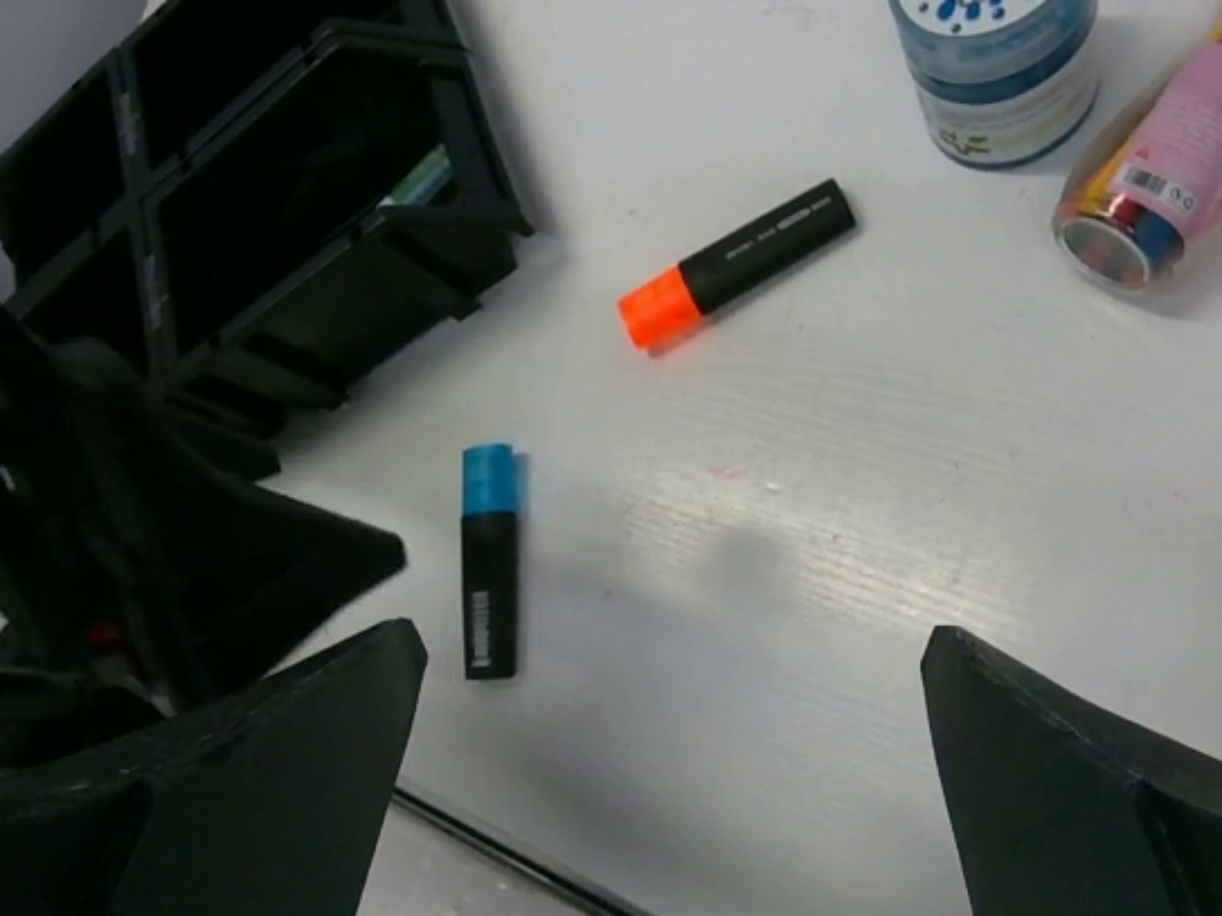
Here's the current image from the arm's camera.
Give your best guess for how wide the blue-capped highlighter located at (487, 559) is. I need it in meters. ~0.025 meters
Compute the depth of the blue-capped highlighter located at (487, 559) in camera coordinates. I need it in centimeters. ~38.5 centimeters
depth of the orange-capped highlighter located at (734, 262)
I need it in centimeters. ~36.0 centimeters
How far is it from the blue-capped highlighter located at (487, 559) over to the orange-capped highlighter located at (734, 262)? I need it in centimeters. ~16.4 centimeters
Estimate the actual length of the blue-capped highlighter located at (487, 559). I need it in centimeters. ~10.4 centimeters
